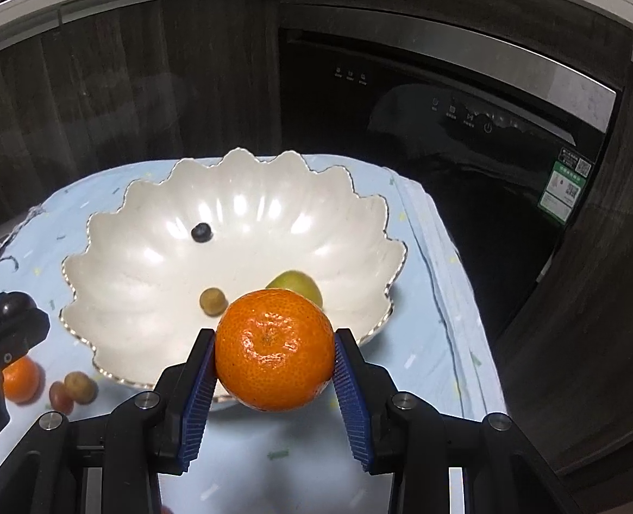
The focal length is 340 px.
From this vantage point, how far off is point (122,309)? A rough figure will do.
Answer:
That's 10in.
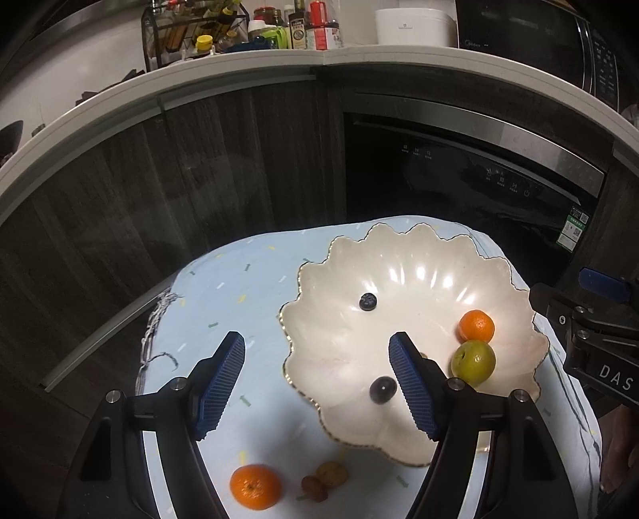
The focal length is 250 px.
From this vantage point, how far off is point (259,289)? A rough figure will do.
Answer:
That's 14in.
